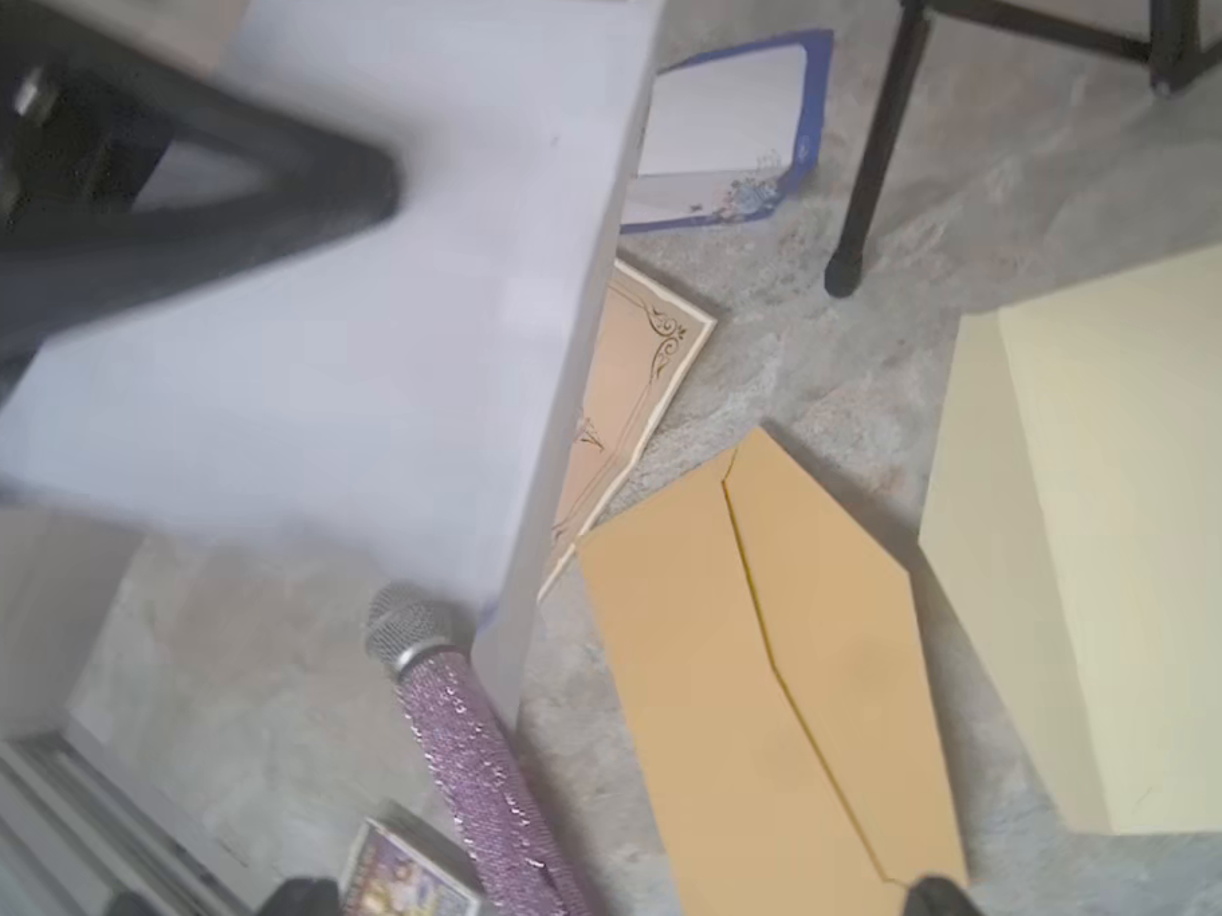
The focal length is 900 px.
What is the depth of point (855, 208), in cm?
44.2
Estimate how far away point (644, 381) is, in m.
0.54
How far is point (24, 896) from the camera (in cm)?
65.3
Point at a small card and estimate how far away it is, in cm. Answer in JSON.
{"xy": [411, 908], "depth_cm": 47.8}
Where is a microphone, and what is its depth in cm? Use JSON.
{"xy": [420, 629], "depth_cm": 50.9}
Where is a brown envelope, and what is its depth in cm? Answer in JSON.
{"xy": [750, 596], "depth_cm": 46.1}
